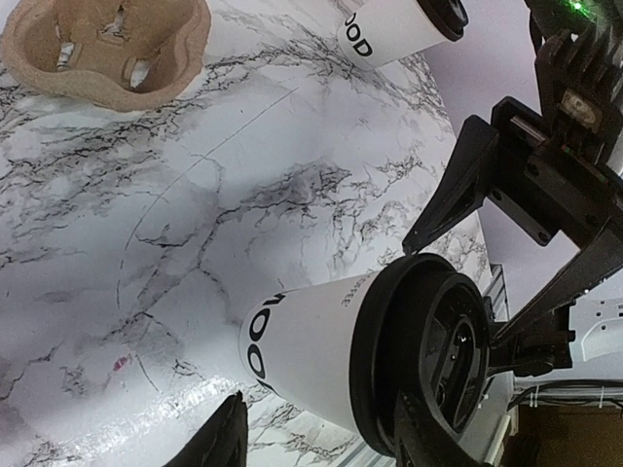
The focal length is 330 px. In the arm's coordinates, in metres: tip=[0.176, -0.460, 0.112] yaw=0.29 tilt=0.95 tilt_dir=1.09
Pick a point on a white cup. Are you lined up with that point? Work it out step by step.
White cup: pixel (385, 31)
Where the gripper would land if lowered vertically: (195, 364)
Gap right in the image ~ 0.134 m
Gap up in the image ~ 0.281 m
Image right, in the arm's axes = (cos(yaw), sin(yaw)) = (cos(0.29), sin(0.29)) = (0.958, 0.286)
Image up, in the arm's axes = (-sin(yaw), cos(yaw)) = (-0.286, 0.958)
Move = gap right * image right + gap up * image up = 0.134 * (0.958, 0.286) + 0.281 * (-0.286, 0.958) = (0.048, 0.308) m
Target = tip + move = (0.176, -0.460) + (0.048, 0.308) = (0.224, -0.152) m
Length of the move = sqrt(0.048**2 + 0.308**2) = 0.312 m
Lined up (within 0.02 m)? 0.312 >= 0.02, so no
